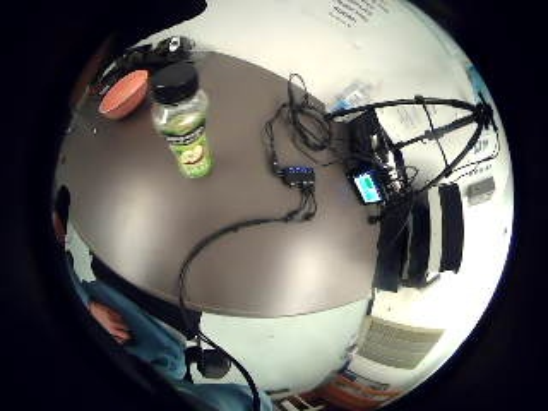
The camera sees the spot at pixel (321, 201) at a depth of 13.7 in.
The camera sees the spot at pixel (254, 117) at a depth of 12.2 in.
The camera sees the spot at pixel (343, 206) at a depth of 15.0 in.
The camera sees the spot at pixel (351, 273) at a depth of 14.0 in.
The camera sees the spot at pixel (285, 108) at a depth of 14.2 in.
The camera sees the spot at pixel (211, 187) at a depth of 9.7 in.
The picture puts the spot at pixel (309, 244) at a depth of 12.2 in.
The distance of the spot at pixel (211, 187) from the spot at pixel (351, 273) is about 19.0 in.
